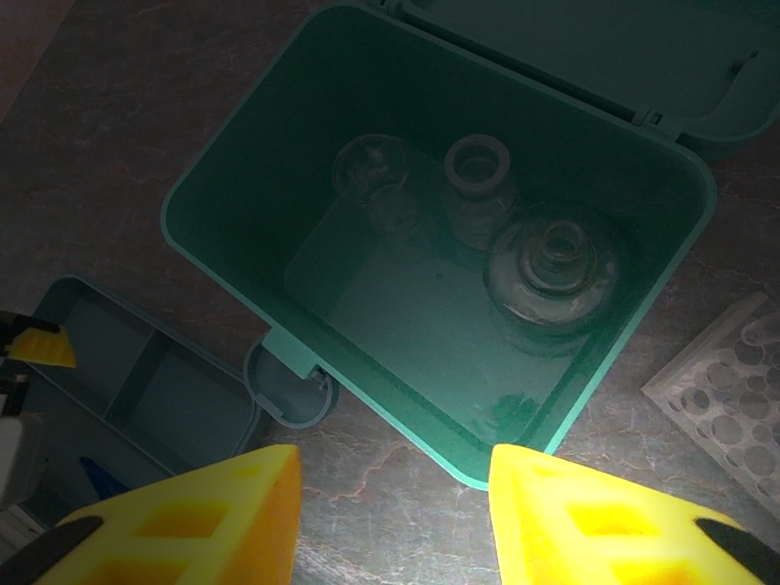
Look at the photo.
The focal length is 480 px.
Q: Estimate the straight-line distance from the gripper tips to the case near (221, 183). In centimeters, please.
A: 21.1 centimeters
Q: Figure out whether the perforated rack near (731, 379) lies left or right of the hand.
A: right
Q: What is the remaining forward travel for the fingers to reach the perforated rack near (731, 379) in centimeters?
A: 13.1 centimeters
